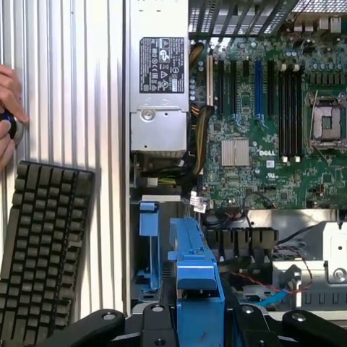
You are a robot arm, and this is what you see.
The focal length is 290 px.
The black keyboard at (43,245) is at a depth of 17.9 in.
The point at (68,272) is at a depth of 18.0 in.
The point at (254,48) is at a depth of 18.7 in.
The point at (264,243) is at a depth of 15.6 in.
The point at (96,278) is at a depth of 19.0 in.
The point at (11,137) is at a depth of 18.4 in.
